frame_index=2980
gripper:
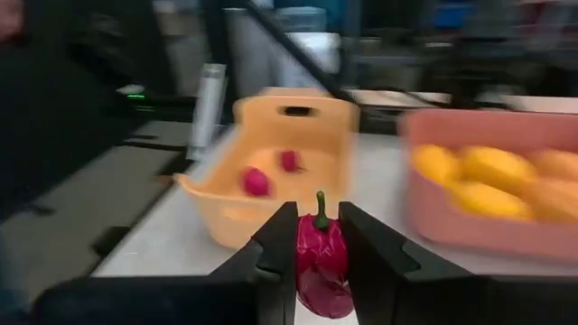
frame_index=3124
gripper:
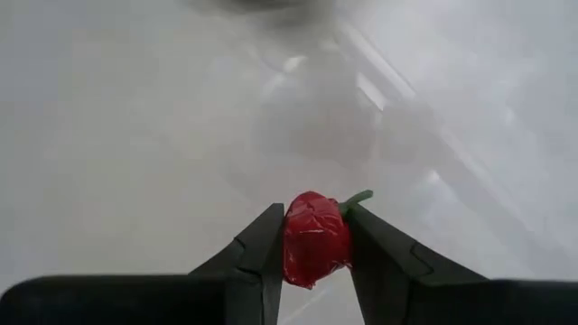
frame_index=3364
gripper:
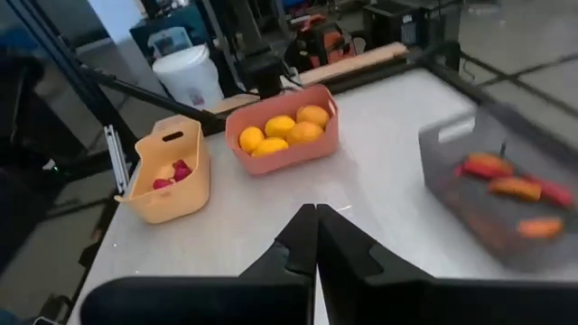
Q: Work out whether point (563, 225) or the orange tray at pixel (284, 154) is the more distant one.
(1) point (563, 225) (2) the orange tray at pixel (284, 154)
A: (2)
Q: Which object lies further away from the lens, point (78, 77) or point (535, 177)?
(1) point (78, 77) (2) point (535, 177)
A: (1)
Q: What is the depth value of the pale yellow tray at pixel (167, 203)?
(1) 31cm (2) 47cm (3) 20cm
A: (2)
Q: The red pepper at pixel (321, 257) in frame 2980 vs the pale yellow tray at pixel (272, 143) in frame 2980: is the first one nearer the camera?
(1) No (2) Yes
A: (2)
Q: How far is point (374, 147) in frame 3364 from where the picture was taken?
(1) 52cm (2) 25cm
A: (1)
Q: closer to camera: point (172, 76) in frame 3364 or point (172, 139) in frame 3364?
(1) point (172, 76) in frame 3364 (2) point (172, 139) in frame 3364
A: (2)
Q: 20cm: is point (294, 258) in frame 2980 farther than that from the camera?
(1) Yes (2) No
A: (2)
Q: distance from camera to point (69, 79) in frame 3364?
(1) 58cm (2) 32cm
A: (1)
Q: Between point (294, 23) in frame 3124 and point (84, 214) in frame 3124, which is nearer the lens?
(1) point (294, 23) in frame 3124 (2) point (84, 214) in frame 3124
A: (1)
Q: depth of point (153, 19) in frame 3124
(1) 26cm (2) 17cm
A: (2)
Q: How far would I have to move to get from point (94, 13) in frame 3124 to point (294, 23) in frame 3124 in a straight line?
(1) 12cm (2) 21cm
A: (1)
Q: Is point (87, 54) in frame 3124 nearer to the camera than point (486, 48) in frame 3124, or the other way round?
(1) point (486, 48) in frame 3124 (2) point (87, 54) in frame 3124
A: (1)
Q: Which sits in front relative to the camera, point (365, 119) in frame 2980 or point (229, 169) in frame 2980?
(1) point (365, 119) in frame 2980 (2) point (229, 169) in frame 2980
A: (2)
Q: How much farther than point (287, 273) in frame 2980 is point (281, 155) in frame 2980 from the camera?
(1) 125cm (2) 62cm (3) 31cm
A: (3)
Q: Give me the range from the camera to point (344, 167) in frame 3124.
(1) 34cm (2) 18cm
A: (2)
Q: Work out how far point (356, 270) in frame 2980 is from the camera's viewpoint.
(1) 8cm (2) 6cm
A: (1)
